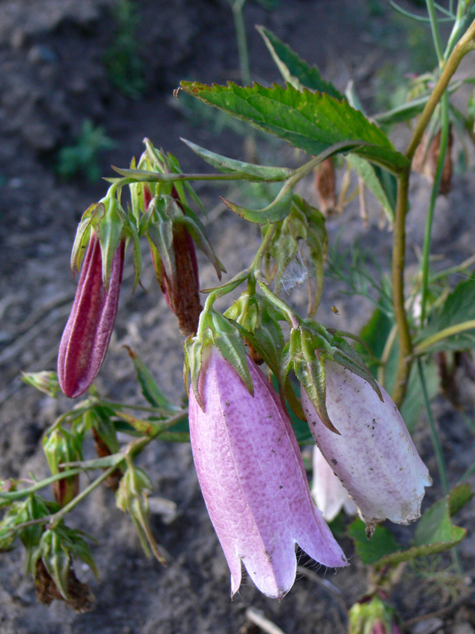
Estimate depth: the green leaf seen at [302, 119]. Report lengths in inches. Roughly 6.7in from the viewpoint.
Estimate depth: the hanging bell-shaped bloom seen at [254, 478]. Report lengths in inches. Roughly 5.7in from the viewpoint.
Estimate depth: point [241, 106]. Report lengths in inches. Roughly 6.5in from the viewpoint.
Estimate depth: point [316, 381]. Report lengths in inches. Roughly 5.8in from the viewpoint.
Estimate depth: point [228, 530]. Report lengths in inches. Roughly 5.9in from the viewpoint.
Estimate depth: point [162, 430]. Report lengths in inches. Roughly 7.9in from the viewpoint.
